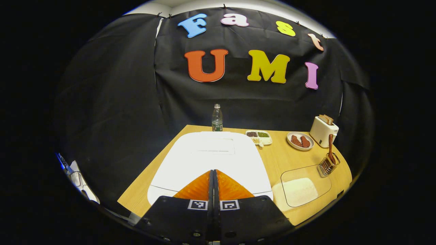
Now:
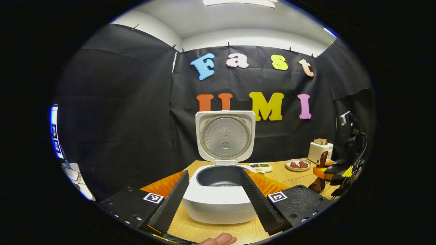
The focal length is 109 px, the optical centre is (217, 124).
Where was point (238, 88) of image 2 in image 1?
[235, 45]
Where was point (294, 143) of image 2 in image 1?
[297, 111]
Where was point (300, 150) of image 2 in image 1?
[303, 121]
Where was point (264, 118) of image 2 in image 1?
[265, 78]
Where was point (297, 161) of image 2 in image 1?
[298, 135]
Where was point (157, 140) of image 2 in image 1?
[143, 109]
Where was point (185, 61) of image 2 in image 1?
[171, 23]
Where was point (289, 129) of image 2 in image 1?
[293, 95]
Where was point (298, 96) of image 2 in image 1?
[306, 63]
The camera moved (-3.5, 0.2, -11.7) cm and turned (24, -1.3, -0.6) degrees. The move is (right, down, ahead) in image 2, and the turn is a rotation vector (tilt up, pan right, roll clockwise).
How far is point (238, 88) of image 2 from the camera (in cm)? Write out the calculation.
In image 1: (235, 45)
Lens distortion: too large to triangulate
Estimated depth: about 90.1 cm
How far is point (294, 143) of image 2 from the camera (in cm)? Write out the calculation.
In image 1: (297, 111)
Lens distortion: too large to triangulate
Estimated depth: about 82.2 cm
